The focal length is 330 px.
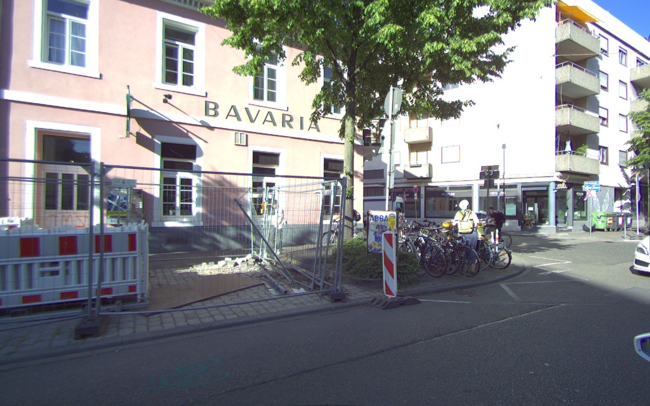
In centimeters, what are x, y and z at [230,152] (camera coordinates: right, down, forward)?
(-342, -179, 1177)

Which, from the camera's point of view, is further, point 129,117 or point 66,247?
point 129,117

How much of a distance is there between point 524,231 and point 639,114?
38.0 ft

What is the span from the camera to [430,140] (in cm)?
2794

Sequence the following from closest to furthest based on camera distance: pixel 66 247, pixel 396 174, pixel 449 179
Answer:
pixel 66 247 → pixel 449 179 → pixel 396 174

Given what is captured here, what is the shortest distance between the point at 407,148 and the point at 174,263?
24330mm

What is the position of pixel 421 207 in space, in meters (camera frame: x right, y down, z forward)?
(7.97, 0.15, 28.29)

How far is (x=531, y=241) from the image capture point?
51.5 feet

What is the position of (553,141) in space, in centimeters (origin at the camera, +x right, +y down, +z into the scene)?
(1683, -460, 2484)

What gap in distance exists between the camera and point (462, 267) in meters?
7.96

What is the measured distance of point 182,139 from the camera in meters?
11.0

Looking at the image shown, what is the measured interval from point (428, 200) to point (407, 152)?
456cm

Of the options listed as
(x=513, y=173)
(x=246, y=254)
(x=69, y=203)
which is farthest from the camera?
(x=513, y=173)

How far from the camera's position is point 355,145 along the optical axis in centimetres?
1455

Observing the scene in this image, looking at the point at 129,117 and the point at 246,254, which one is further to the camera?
the point at 129,117

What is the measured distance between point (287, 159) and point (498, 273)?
26.7 ft

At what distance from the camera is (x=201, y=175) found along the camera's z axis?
1128cm

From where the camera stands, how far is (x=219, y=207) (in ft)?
38.0

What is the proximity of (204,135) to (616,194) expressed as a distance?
3495 centimetres

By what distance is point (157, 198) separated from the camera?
1072cm

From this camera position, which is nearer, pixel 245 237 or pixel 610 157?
pixel 245 237

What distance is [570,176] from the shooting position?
2420 centimetres

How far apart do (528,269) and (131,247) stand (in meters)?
8.96
